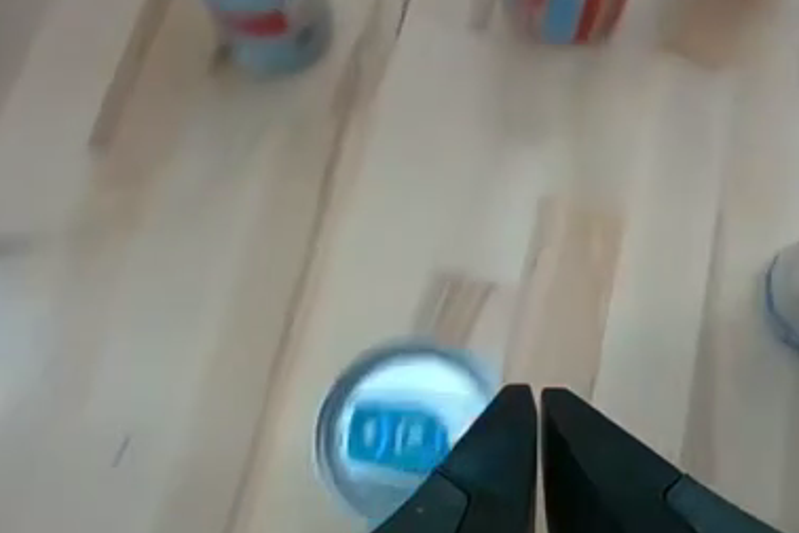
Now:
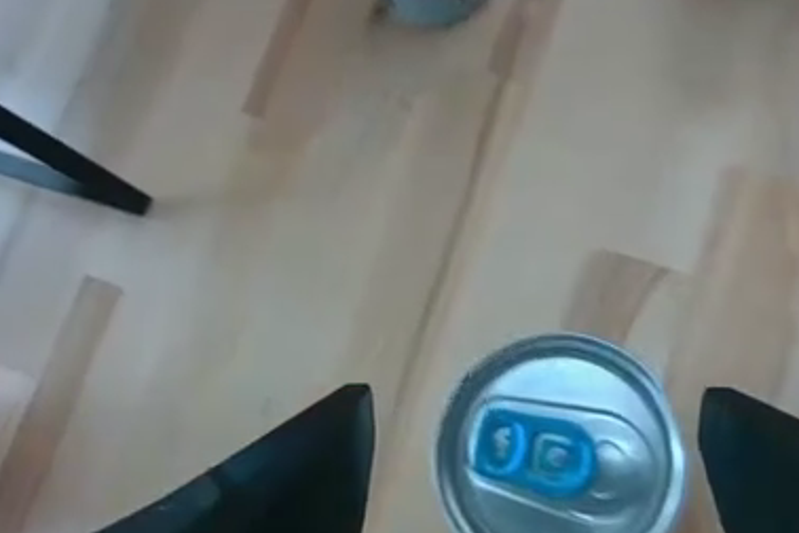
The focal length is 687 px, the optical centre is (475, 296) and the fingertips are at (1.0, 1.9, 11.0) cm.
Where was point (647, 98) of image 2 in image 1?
[472, 138]
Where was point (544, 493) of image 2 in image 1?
[406, 470]
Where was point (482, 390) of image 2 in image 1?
[351, 391]
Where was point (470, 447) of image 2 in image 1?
[343, 439]
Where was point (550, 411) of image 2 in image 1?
[406, 405]
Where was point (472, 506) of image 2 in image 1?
[348, 486]
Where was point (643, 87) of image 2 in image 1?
[468, 129]
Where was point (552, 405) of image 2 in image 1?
[408, 399]
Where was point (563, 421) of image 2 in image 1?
[417, 413]
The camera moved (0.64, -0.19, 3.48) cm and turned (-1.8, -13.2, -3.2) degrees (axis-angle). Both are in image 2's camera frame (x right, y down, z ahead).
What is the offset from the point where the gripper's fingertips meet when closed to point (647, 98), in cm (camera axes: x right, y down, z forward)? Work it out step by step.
Same point in image 1: (472, 138)
Lens distortion: small
With the camera's turn undone = (472, 138) rotated by (1.8, 13.2, 3.2) degrees = (643, 115)
Parallax in y = 115 - 98 = 17 px
Pixels from centre = 115 - 296 = -181 px
Depth = (focal length * move down - pixels from centre * move ahead) / parallax = (687 * (-0.19) - (-181) * 3.48) / 17 = (-130.53 - (-629.88)) / 17 = 499.35 / 17 = 29.4 cm
Right of the camera = (x - centre x) * depth / focal length = (647 - 475) * 29.4 / 687 = 7.4 cm
Down from the camera = (y - centre y) * depth / focal length = (98 - 296) * 29.4 / 687 = -8.5 cm
From the fingertips = (right, down, depth) - fingertips = (7.4, -8.5, 29.4) - (1.0, 1.9, 11.0) = (6.4, -10.4, 18.4) cm
Between the fingers? no
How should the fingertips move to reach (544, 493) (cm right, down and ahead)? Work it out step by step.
Same point in image 1: (406, 470)
Lens distortion: small
With the camera's turn undone = (406, 470) rotated by (1.8, 13.2, 3.2) degrees = (556, 448)
Parallax in y = 448 - 493 = -45 px
Pixels from centre = 448 - 296 = 152 px
Depth = (focal length * move down - pixels from centre * move ahead) / parallax = (687 * (-0.19) - 152 * 3.48) / (-45) = (-130.53 - 528.96) / (-45) = -659.49 / (-45) = 14.7 cm
Right of the camera = (x - centre x) * depth / focal length = (544 - 475) * 14.7 / 687 = 1.5 cm
Down from the camera = (y - centre y) * depth / focal length = (493 - 296) * 14.7 / 687 = 4.2 cm
From the fingertips = (right, down, depth) - fingertips = (1.5, 4.2, 14.7) - (1.0, 1.9, 11.0) = (0.5, 2.3, 3.7) cm
Between the fingers? no
